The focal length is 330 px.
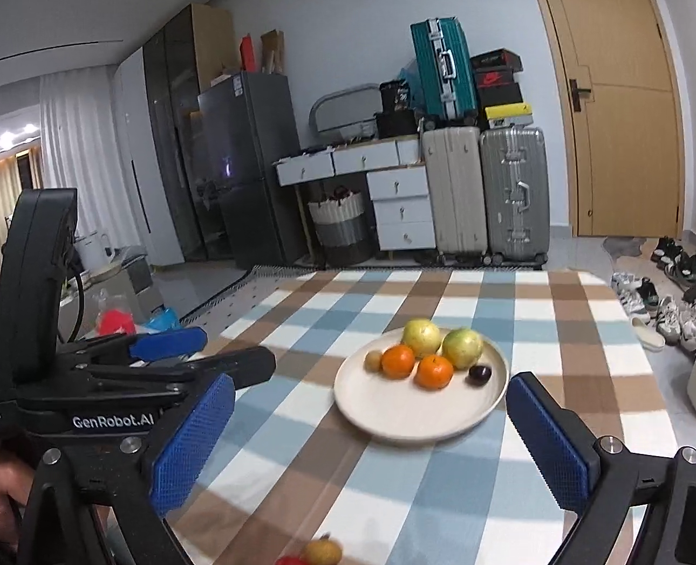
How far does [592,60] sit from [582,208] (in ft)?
3.491

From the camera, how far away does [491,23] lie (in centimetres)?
152.6

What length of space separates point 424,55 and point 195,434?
76.39 inches

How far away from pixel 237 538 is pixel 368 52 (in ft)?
8.481

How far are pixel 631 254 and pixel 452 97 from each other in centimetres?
142.8

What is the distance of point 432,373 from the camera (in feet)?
1.151

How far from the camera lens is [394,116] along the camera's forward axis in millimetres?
1715

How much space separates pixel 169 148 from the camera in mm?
2597

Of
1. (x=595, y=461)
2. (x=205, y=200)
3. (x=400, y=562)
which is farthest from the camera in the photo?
(x=205, y=200)

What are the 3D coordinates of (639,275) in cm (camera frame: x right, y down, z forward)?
(151.1, -3.7, 123.3)

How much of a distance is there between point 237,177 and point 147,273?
3.179 feet

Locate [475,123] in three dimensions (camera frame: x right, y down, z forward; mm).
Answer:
(681, -876, 1566)

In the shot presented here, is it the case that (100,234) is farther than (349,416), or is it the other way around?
(100,234)

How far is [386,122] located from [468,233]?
0.803 m

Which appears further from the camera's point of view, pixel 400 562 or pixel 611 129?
pixel 611 129

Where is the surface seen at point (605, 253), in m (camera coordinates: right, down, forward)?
(1.568, -0.184, 1.580)

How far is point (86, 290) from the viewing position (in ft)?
3.637

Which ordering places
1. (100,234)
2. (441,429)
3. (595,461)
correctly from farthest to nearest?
(100,234) > (441,429) > (595,461)

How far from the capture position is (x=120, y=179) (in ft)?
9.841

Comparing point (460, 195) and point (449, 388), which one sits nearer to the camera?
point (449, 388)

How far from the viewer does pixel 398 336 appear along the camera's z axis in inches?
17.73

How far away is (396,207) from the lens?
190.1 cm

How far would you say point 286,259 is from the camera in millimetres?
2433
